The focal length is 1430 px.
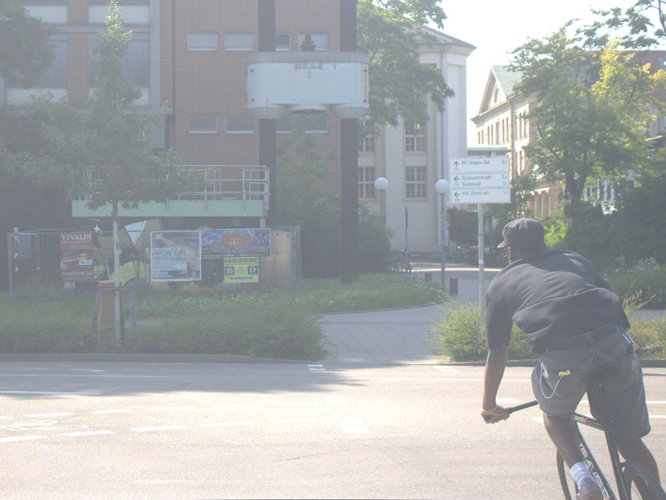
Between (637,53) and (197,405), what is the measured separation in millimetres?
44277

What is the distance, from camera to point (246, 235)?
34.5 metres

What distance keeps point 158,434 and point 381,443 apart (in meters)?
2.18

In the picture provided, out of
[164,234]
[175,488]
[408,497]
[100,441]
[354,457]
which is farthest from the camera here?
[164,234]

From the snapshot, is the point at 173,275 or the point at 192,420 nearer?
the point at 192,420

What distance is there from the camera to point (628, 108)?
194ft

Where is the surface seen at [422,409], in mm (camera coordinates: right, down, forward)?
(972, 1727, 15550)

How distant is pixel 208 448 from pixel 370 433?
5.97ft

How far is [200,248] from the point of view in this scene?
113 feet

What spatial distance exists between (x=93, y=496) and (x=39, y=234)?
28.0m

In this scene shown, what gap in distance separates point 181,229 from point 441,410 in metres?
19.6

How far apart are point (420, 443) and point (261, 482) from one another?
266 centimetres

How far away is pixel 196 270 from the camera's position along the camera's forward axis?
113 ft

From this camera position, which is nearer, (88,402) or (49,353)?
(88,402)

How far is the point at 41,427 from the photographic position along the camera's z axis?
13.8 meters

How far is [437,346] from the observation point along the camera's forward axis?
1005 inches

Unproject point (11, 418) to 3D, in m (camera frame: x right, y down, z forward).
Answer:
(-3.28, 1.71, 14.53)

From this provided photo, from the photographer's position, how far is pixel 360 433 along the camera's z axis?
43.3 ft

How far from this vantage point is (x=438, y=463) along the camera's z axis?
1107 cm

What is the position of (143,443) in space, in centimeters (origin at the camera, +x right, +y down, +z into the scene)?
(-166, 168, 1245)

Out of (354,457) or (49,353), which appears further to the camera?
(49,353)

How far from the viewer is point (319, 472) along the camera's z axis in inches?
411

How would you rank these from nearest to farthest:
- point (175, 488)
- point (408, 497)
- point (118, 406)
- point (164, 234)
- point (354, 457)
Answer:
point (408, 497), point (175, 488), point (354, 457), point (118, 406), point (164, 234)
